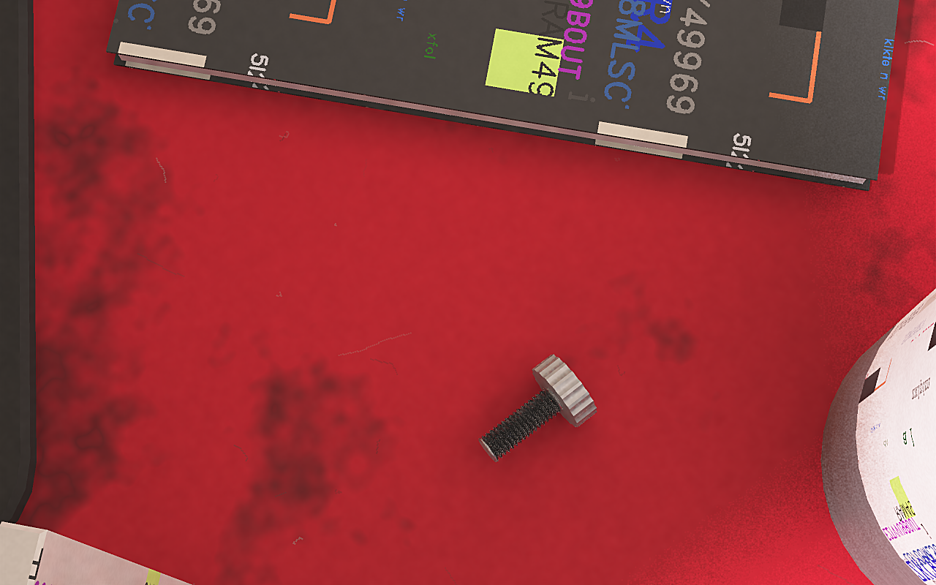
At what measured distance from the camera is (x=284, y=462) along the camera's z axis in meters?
0.415

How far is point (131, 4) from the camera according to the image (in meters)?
0.437

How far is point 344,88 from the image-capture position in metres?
0.430

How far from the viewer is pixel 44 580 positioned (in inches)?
9.58

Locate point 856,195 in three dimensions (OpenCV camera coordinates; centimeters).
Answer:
(10.7, -2.7, 43.2)

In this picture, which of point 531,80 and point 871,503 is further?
point 531,80

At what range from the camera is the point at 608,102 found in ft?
1.406

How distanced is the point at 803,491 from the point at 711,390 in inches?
1.41

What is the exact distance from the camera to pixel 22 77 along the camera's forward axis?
17.03 inches

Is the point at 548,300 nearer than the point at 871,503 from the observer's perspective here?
No

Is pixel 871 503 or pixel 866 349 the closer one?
pixel 871 503

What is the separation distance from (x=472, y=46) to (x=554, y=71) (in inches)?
0.94

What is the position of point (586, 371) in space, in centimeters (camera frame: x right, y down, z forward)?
(3.2, 2.1, 42.0)

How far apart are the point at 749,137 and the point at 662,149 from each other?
0.024 meters

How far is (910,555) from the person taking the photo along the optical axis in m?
0.360

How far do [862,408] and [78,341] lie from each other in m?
0.206

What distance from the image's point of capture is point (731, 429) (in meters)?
0.416

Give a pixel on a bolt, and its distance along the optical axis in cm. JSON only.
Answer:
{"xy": [542, 407], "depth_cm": 40.5}
